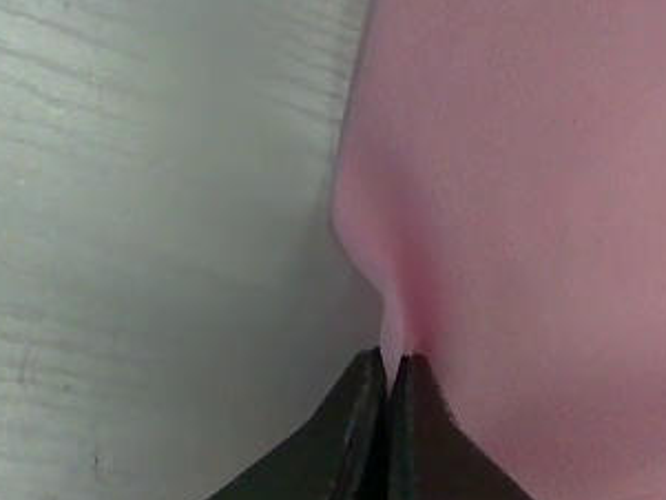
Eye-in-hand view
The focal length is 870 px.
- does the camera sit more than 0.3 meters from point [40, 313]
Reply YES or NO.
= NO.
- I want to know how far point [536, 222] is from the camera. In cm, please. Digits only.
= 15.1
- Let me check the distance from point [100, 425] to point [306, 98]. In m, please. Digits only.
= 0.065
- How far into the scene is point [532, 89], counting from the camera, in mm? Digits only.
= 147
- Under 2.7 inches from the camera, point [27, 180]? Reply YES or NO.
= NO.
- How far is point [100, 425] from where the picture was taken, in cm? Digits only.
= 15.2
